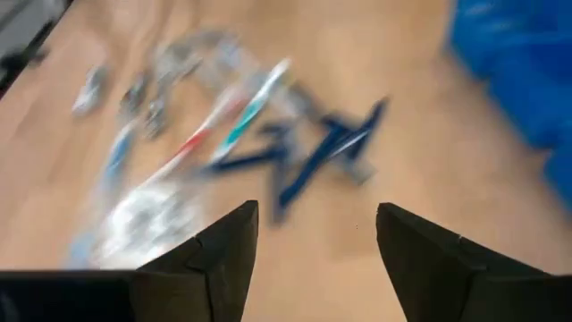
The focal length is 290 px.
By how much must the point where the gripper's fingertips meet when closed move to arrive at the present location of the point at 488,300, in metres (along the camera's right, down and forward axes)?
(0.027, 0.007, -0.056)

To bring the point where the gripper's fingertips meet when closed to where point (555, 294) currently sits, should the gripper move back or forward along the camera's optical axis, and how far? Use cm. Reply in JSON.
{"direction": "back", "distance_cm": 6.8}

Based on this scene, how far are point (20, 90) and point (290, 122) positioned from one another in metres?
0.36

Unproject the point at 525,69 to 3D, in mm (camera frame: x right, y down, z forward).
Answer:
(227, -89, 274)

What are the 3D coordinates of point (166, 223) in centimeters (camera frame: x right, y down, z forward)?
(-9.7, 4.9, 23.2)

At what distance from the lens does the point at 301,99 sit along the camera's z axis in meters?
0.34

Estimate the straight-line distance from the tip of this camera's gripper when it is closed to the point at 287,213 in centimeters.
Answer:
15.4

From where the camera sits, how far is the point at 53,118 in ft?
1.13

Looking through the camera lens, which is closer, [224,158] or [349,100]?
[224,158]

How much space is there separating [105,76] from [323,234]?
1.168 feet

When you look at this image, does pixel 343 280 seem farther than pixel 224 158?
No

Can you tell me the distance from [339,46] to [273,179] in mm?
236

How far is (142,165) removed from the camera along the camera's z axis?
0.968 feet

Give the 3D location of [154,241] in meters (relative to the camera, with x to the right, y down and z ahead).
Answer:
(-0.106, 0.063, 0.228)

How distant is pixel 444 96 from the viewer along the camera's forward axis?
0.34 meters

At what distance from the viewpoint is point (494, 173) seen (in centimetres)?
27.4

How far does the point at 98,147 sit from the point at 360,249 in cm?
29.0

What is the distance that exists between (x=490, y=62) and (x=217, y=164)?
1.062ft

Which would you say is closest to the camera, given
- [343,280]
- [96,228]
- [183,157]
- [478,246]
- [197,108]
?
[478,246]

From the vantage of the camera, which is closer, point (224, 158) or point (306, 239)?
point (306, 239)

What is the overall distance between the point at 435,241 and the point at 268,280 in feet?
0.59

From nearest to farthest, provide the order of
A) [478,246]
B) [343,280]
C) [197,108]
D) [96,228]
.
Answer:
[478,246]
[343,280]
[96,228]
[197,108]

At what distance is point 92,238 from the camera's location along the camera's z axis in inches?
9.61

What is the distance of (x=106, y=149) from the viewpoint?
0.31 meters

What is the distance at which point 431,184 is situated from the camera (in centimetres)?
27.1

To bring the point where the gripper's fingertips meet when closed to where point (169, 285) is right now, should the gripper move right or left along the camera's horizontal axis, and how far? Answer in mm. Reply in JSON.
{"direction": "left", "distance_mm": 29}

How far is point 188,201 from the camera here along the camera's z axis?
26.8 cm
